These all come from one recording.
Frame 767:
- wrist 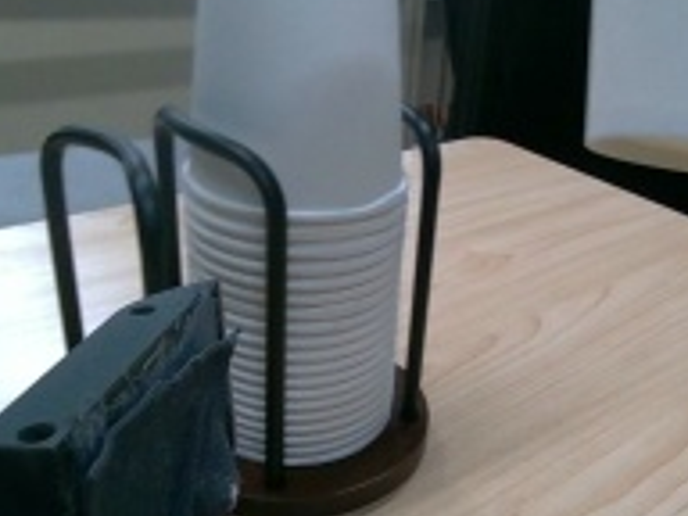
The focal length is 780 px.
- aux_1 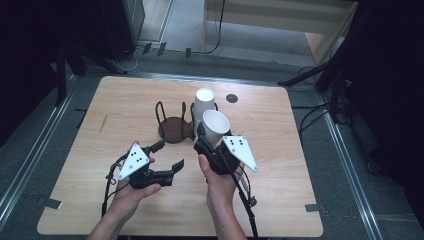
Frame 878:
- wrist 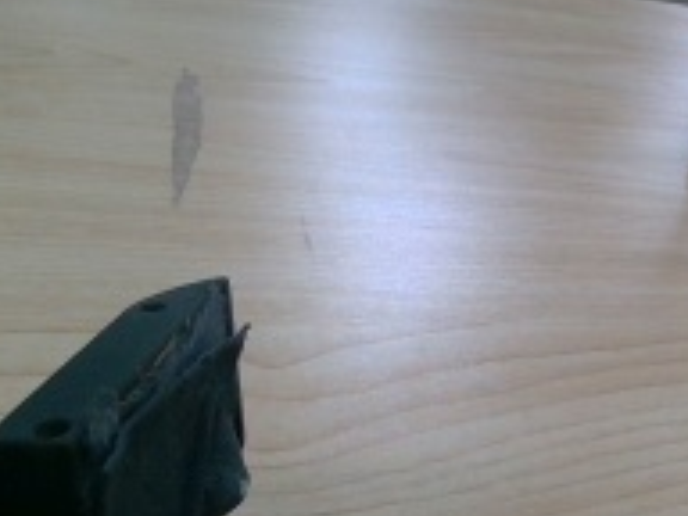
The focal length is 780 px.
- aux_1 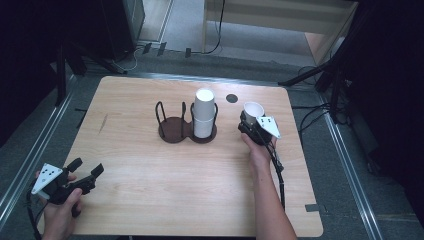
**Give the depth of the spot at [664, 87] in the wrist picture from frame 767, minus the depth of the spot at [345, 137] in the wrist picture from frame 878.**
-0.145 meters.

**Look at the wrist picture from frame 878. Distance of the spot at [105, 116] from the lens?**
0.264 meters.

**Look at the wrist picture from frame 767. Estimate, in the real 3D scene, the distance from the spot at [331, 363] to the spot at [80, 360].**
0.186 meters.

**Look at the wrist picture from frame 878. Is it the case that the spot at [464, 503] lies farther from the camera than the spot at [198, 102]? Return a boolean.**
False

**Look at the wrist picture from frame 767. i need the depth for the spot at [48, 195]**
0.258 meters.

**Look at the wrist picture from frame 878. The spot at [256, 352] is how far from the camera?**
0.183 meters.

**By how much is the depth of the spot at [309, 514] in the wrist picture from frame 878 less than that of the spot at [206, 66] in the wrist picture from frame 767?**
0.091 meters.

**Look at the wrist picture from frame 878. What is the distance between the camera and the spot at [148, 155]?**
0.247 meters.

